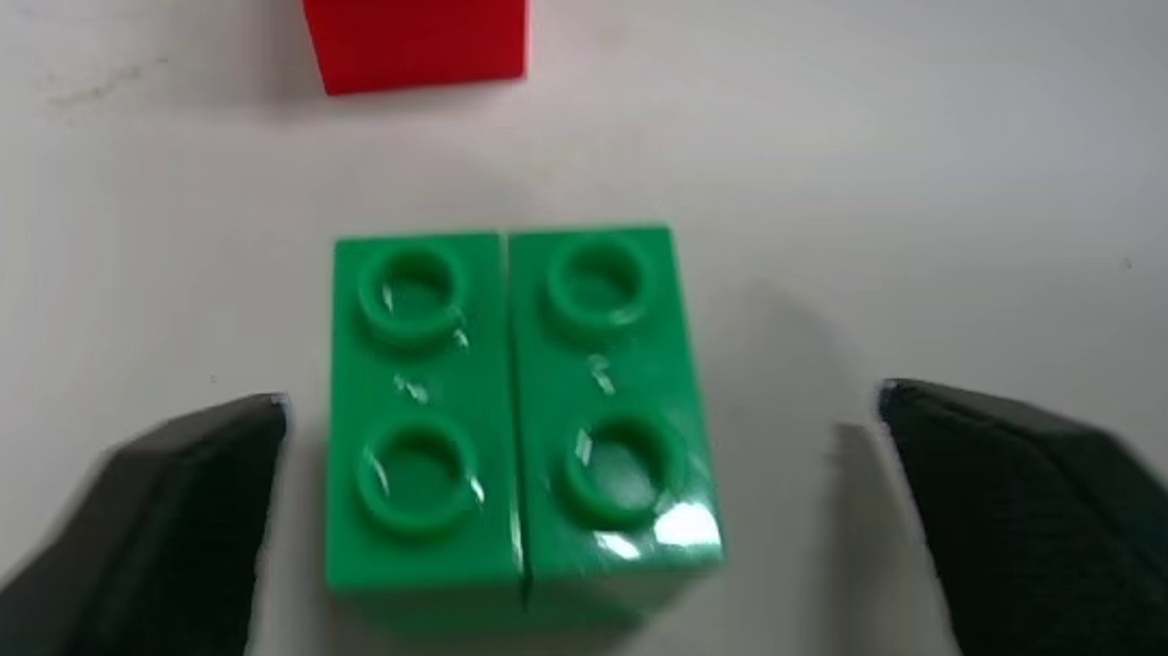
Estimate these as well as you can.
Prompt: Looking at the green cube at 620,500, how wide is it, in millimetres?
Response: 17

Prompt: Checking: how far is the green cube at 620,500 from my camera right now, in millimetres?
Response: 78

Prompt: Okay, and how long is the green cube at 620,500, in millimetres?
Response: 41

